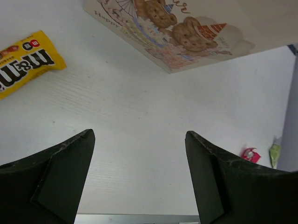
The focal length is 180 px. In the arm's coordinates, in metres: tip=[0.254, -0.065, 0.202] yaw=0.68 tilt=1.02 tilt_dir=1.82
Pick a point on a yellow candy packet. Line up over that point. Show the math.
Yellow candy packet: at (25, 63)
Going straight down, the gripper lands at: (79, 123)
Offset right in the image ≈ -0.078 m
Offset up in the image ≈ 0.083 m
Image right, in the arm's axes = (cos(yaw), sin(yaw)) = (cos(0.68), sin(0.68)) = (0.778, 0.629)
Image up, in the arm's axes = (-sin(yaw), cos(yaw)) = (-0.629, 0.778)
Move = offset right × image right + offset up × image up = -0.078 × (0.778, 0.629) + 0.083 × (-0.629, 0.778) = (-0.113, 0.016) m
Goal = tip + move = (0.254, -0.065) + (-0.113, 0.016) = (0.141, -0.049) m
Length of the move = √((-0.113)² + 0.016²) = 0.114 m
Lined up already (within 0.02 m)? 0.114 ≥ 0.02, so no
